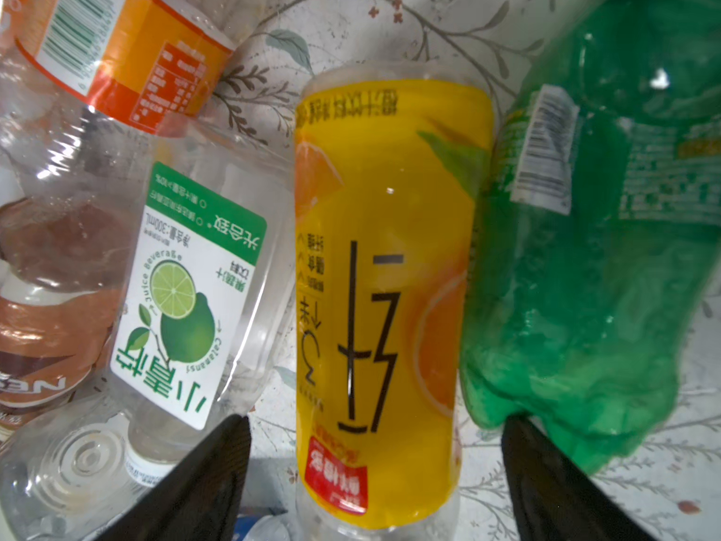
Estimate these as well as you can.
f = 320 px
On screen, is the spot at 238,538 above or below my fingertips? Below.
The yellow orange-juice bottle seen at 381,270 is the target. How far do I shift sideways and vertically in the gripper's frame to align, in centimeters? Right: 0.2cm, up: 4.6cm.
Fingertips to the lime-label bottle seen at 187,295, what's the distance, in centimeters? 8.9cm.
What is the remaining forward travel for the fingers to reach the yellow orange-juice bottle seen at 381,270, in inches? 0.4in.
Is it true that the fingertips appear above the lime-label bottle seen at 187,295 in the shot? Nope.
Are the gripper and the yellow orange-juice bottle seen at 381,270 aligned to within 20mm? Nope.
